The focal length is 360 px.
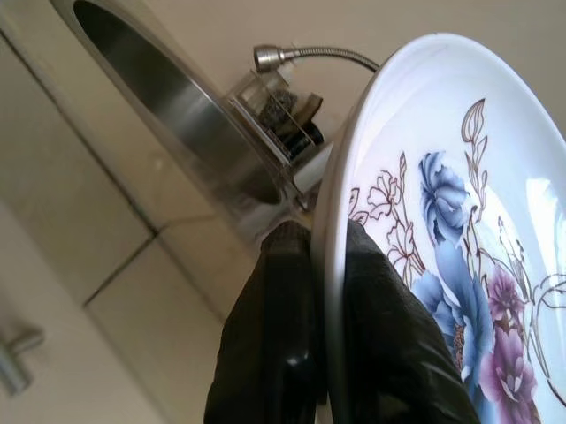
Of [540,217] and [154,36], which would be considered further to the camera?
[154,36]

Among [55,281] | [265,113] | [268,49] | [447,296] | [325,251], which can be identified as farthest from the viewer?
[265,113]

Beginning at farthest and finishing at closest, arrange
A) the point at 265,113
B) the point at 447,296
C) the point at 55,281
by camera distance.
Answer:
the point at 265,113 → the point at 55,281 → the point at 447,296

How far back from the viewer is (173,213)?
21.1 centimetres

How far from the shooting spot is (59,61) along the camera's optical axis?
22.5cm

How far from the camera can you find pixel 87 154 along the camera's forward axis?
19.8 centimetres

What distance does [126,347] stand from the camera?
19.7 centimetres

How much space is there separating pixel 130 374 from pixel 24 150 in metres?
0.142

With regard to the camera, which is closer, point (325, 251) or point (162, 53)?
point (325, 251)

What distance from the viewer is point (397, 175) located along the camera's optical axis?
13.7 cm

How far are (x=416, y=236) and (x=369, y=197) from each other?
0.028m

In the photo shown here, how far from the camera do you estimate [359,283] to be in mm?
65

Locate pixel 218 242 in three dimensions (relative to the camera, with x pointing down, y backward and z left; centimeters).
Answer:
(2.2, -23.0, 4.2)

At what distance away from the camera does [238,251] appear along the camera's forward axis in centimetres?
24.2

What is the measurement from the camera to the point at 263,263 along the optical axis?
7.0 centimetres

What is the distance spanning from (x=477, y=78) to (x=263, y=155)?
54.8 centimetres

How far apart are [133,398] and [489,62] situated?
243 millimetres

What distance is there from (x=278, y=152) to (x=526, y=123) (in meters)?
0.561

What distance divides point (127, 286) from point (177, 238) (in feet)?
0.122

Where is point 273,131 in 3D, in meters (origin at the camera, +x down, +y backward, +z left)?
(-0.154, -0.717, 0.019)

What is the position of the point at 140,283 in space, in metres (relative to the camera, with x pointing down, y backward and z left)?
(0.041, -0.193, 0.078)

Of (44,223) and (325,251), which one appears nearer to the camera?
(325,251)

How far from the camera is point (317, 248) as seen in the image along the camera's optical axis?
0.074 meters
